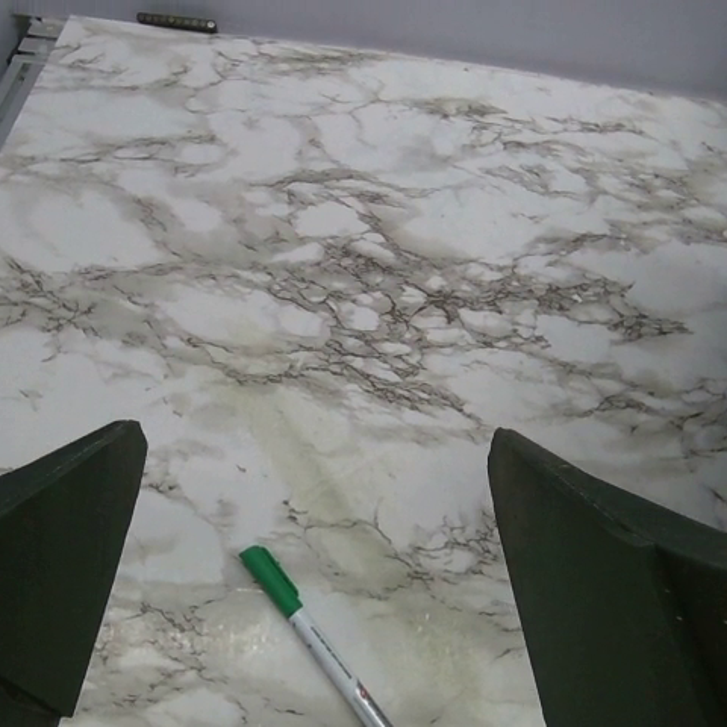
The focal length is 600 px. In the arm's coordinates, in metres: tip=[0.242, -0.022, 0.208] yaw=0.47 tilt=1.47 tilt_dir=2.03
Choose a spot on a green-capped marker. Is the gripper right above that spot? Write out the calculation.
Green-capped marker: pixel (308, 633)
Going straight down, the gripper lands at: (280, 614)
Gap right in the image ≈ 0.015 m
Gap up in the image ≈ -0.009 m
Image right, in the arm's axes = (cos(yaw), sin(yaw)) = (cos(0.47), sin(0.47)) = (0.892, 0.453)
Image up, in the arm's axes = (-sin(yaw), cos(yaw)) = (-0.453, 0.892)
Move = gap right × image right + gap up × image up = 0.015 × (0.892, 0.453) + (-0.009) × (-0.453, 0.892) = (0.017, -0.001) m
Goal = tip + move = (0.242, -0.022) + (0.017, -0.001) = (0.259, -0.023) m
Length of the move = √(0.017² + (-0.001)²) = 0.017 m
Lined up (within 0.02 m)? 0.017 < 0.02, so yes
